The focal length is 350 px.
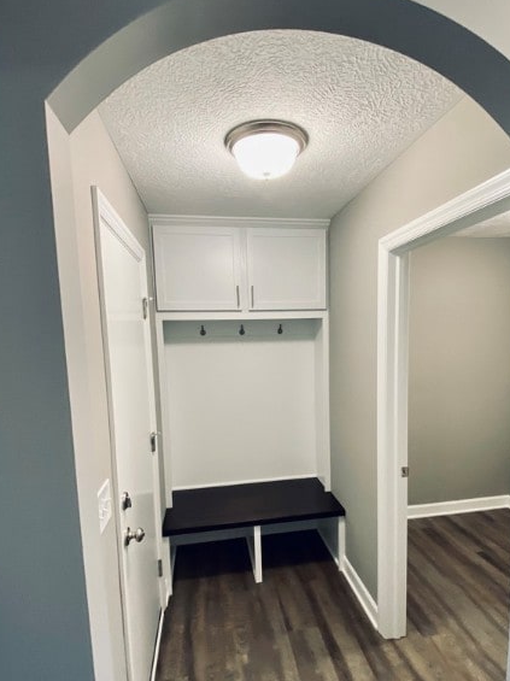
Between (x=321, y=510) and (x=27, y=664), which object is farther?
(x=321, y=510)

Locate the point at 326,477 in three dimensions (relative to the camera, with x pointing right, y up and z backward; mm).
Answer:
(541, -1045, -2528)

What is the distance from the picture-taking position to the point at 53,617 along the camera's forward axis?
66 centimetres

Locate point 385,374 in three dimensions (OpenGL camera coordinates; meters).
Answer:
(0.66, -0.18, -1.73)

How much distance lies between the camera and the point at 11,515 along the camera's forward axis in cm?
64

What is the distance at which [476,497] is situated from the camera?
2978mm

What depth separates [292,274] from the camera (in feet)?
8.10

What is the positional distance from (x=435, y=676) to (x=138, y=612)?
1417mm

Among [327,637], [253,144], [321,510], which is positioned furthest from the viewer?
[321,510]

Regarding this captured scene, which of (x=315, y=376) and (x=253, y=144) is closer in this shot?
(x=253, y=144)

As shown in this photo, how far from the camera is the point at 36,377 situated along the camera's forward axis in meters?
0.65

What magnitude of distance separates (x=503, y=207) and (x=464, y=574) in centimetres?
234

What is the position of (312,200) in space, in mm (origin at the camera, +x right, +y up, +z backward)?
(346, 797, -2119)

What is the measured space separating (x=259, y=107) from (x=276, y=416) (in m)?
2.05

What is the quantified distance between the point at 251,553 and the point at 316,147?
2.46 m

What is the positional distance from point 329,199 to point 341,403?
126 centimetres

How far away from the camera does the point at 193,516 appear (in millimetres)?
2283

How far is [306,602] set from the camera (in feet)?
6.53

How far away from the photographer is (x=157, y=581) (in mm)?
1892

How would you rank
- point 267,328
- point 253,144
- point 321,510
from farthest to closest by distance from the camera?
point 267,328 > point 321,510 > point 253,144

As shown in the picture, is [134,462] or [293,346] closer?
[134,462]

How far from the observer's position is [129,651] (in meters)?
1.17

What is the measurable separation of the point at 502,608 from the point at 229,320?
2428 mm
